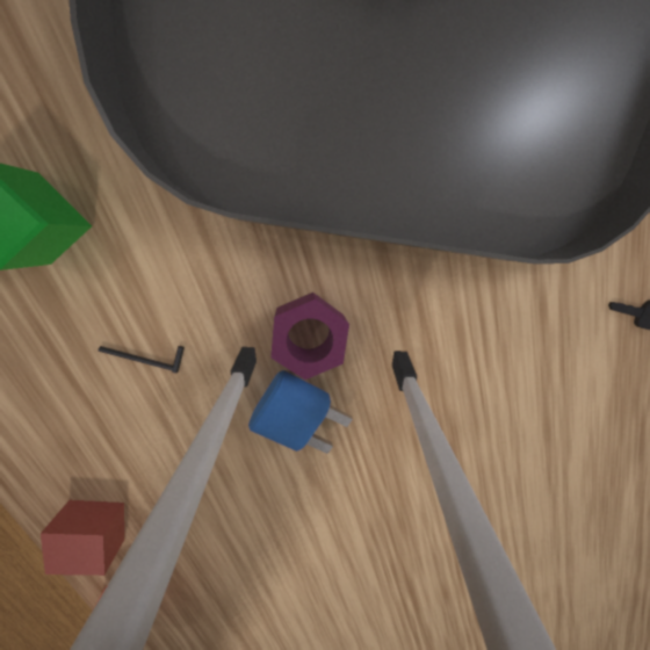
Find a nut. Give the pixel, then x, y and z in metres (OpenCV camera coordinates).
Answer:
[309, 356], at (-0.009, 0.018, 0.161)

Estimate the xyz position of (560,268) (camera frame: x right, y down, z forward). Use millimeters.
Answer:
(140, -34, 173)

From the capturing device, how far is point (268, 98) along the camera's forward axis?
5.20 inches

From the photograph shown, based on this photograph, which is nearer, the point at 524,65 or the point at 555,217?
the point at 524,65

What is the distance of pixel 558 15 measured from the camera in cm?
13.4

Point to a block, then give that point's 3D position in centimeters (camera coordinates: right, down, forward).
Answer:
(34,219), at (-11.4, -4.1, 11.4)

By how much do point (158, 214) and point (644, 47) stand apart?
9.88 inches

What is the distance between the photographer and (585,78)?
142mm

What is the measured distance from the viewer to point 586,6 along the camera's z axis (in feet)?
0.438

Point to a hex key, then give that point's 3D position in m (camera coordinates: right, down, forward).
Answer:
(145, 360), at (-0.100, 0.020, 0.162)

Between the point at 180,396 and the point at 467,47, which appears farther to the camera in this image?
the point at 180,396

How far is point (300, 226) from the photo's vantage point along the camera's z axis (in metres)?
0.129

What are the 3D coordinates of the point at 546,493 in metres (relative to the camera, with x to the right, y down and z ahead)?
(0.173, 0.132, 0.227)

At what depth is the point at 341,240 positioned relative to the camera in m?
0.156

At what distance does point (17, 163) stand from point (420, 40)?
19.2 centimetres

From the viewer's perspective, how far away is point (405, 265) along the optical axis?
164mm

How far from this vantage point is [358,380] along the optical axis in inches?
7.16

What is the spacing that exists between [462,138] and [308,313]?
117 mm

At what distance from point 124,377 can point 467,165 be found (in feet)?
0.721

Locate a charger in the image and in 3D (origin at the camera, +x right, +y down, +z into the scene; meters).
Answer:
[295,413], at (-0.016, 0.049, 0.160)

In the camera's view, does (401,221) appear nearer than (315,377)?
Yes
